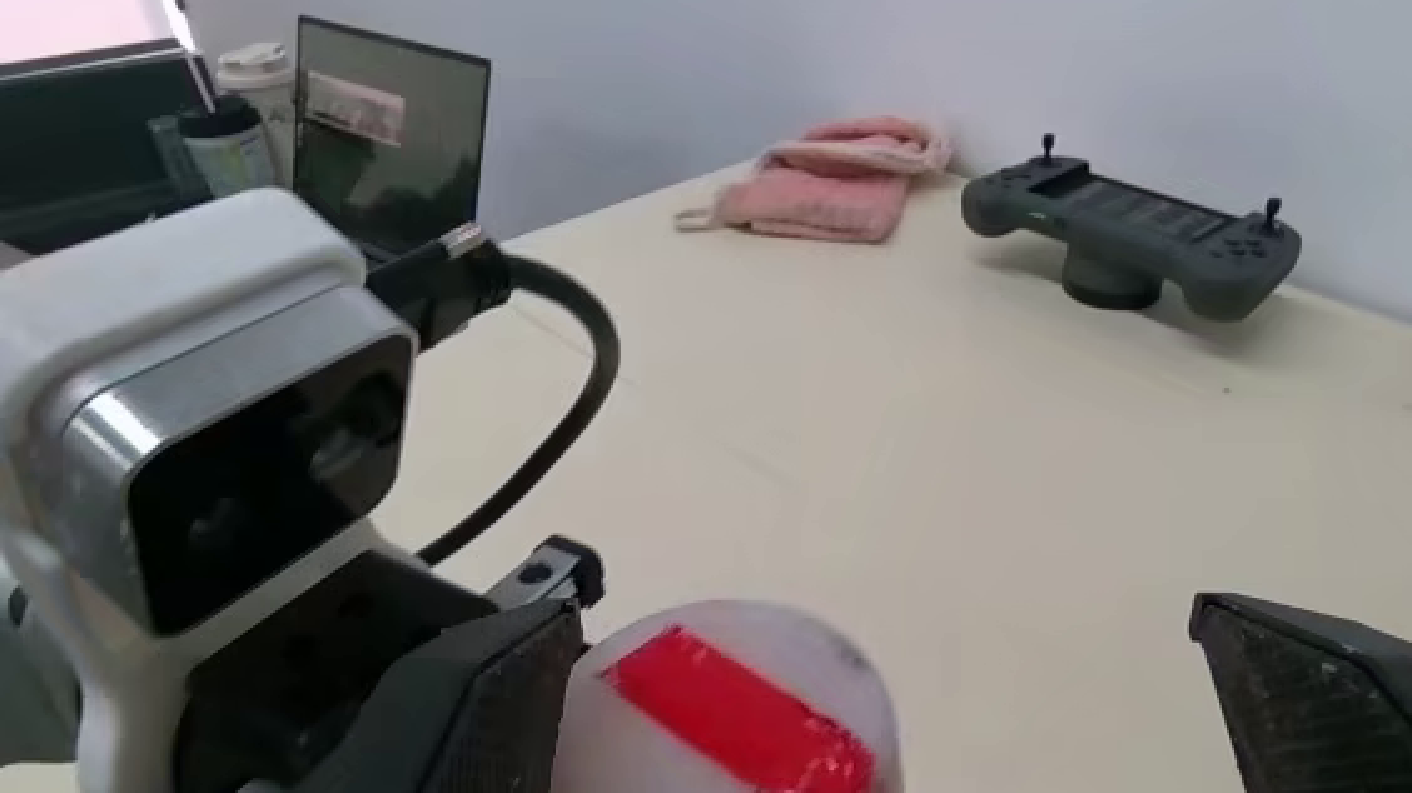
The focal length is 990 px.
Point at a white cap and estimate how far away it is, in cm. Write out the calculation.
Pixel: (259, 63)
Endpoints: (219, 66), (291, 66)
Apparent span = 291 - 219 = 72 px
Real span: about 7.5 cm
Depth = focal length * real span / apparent span = 990 * 7.5 / 72 = 103.1 cm
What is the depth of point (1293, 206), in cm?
63.0
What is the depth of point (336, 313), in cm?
12.9
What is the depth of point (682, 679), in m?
0.113
